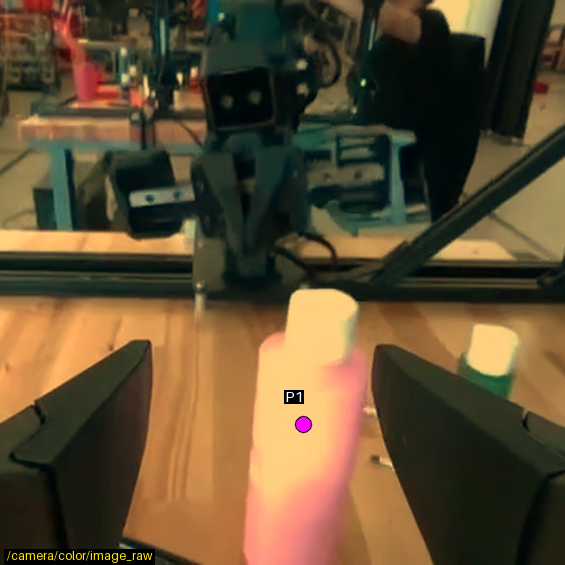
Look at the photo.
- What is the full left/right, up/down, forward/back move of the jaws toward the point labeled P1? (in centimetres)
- right: 2.4 centimeters, down: 6.9 centimeters and forward: 8.1 centimeters
